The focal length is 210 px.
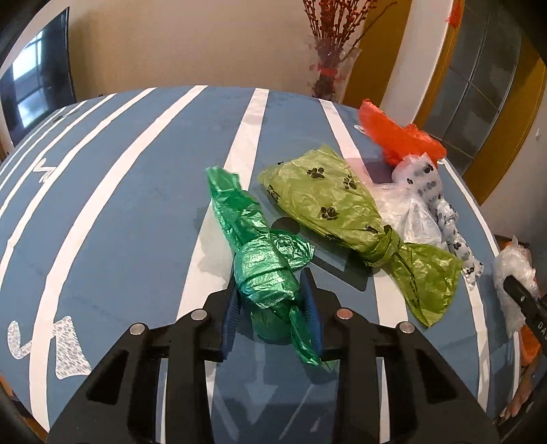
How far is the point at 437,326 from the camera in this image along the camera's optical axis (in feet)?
0.383

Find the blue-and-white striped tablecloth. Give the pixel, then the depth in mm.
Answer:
[119, 205], 148 mm

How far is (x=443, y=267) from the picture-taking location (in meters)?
0.131

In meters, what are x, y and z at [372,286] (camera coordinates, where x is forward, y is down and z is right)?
(0.137, 0.047, 0.073)

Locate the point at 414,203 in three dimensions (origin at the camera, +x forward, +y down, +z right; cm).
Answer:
(17.2, -1.9, 13.8)

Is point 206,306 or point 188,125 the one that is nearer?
point 206,306

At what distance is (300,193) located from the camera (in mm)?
166

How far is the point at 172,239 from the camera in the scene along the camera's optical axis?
137 mm

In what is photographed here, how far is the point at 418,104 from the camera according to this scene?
65.5cm

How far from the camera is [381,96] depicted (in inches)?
25.95

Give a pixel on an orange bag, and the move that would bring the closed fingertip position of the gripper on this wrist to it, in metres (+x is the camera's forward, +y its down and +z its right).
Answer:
(396,137), offset (0.041, -0.120, 0.123)

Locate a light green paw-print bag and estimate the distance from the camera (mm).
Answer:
(328, 202), 164 mm

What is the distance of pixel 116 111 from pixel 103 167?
0.666 feet

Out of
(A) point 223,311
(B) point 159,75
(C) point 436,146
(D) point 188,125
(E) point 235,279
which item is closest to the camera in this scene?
(A) point 223,311

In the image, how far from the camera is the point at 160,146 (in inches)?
8.07

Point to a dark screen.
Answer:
(37, 75)

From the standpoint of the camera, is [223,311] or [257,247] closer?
[223,311]

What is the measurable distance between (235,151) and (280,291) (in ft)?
0.549

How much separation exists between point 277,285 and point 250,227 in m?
0.037

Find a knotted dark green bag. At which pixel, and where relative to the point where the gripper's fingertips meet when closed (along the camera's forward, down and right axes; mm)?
[246, 222], offset (-14, -35, -15)

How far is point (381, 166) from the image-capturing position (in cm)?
24.2

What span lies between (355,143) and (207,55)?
73.7 centimetres

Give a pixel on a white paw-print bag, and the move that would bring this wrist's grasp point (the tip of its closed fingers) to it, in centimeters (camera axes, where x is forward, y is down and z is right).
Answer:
[441, 212], offset (2.9, -4.4, 16.6)
